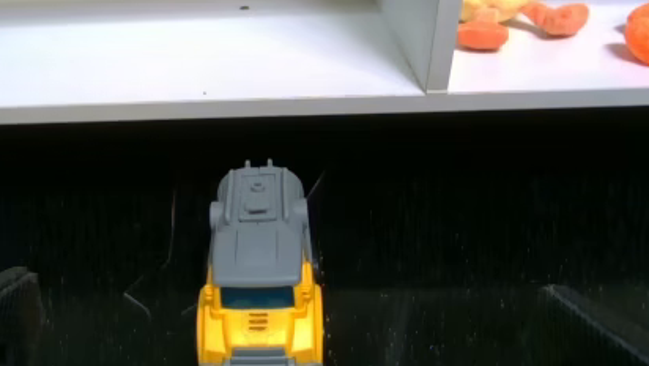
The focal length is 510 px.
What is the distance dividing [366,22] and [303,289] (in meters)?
0.24

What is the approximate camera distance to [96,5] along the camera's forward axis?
41.7 cm

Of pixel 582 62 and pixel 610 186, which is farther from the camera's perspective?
pixel 610 186

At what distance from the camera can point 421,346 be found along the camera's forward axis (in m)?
0.28

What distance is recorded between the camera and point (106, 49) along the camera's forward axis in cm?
34.4

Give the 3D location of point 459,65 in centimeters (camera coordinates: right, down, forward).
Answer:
(8.3, -7.4, 33.1)

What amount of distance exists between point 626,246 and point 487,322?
4.66 inches

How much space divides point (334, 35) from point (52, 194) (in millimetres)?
242

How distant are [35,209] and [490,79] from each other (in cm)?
32.1

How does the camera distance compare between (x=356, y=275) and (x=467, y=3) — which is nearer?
(x=356, y=275)

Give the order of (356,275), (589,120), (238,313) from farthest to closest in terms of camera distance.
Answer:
(589,120)
(356,275)
(238,313)

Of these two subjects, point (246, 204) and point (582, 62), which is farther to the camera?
point (582, 62)

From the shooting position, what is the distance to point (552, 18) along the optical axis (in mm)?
363

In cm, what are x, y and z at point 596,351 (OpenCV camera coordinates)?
(4.1, 2.5, 8.5)

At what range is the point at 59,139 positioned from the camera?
42.5cm

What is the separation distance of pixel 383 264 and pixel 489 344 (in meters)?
0.07

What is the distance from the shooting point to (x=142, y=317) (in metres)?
0.28

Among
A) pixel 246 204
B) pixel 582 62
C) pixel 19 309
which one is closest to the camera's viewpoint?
pixel 19 309

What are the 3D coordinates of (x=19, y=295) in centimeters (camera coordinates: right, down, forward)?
(-5.6, 2.1, 8.8)

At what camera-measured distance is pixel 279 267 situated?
0.22 meters

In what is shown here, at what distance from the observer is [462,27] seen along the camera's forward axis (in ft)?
1.14

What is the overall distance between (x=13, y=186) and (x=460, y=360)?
33.4cm

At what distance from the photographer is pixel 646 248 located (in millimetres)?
344
